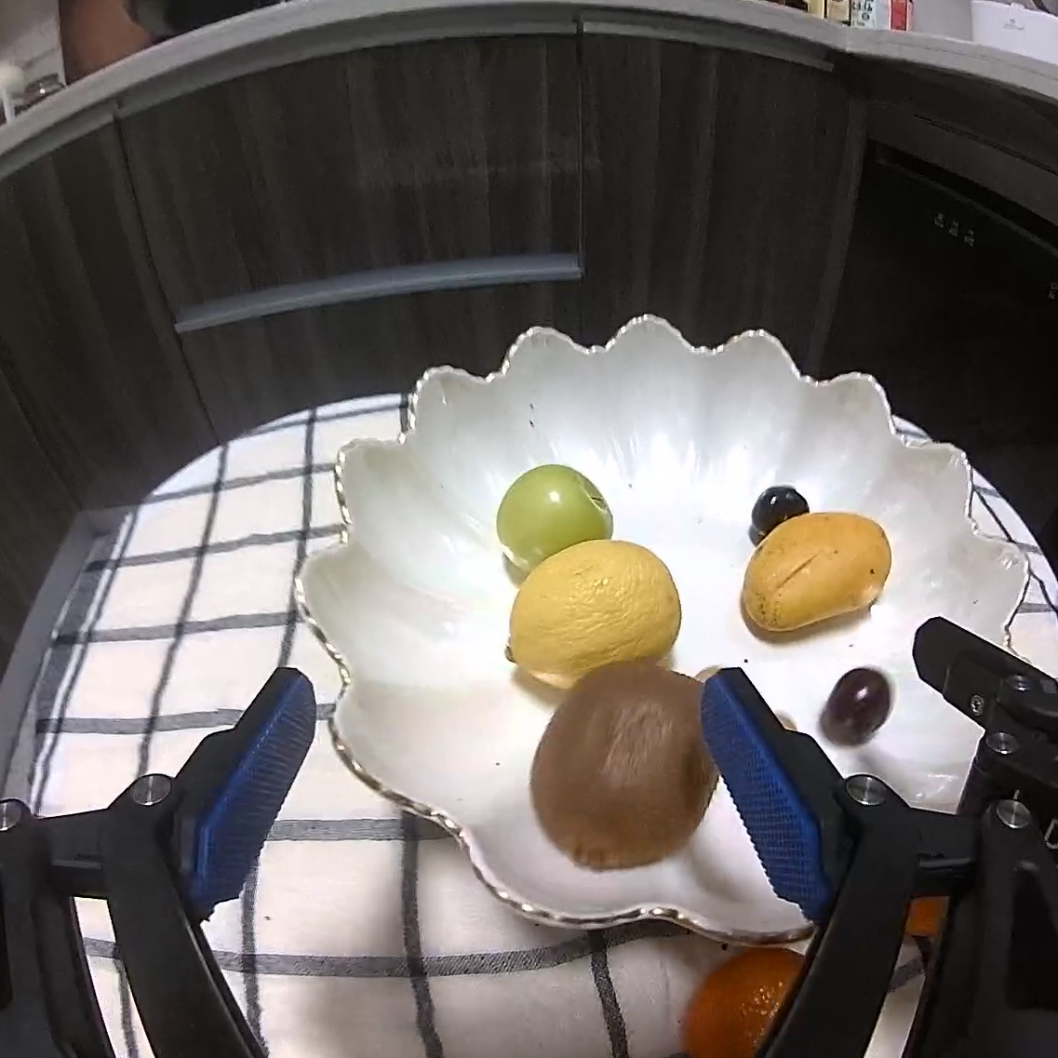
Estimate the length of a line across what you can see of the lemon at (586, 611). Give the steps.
True span ≈ 6.0 cm
Opposite edges: (509, 636), (674, 584)
Apparent span = √((674 − 509)² + (636 − 584)²) = 173 px
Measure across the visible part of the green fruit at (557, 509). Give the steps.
True span ≈ 4.5 cm
Opposite edges: (498, 538), (599, 490)
Apparent span = √((599 − 498)² + (538 − 490)²) = 112 px
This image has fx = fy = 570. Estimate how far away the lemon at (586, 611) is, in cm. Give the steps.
Distance = focal length × true span / apparent span = 570 × 6.0 / 173 = 19.8 cm
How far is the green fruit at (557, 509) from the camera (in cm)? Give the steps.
Distance = focal length × true span / apparent span = 570 × 4.5 / 112 = 22.9 cm
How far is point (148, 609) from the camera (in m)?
0.257
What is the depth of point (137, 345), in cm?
70.7
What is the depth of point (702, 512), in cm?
28.0
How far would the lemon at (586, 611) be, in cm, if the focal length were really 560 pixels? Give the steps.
Distance = focal length × true span / apparent span = 560 × 6.0 / 173 = 19.4 cm
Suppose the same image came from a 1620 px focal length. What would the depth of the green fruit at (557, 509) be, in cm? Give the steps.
Distance = focal length × true span / apparent span = 1620 × 4.5 / 112 = 65.1 cm
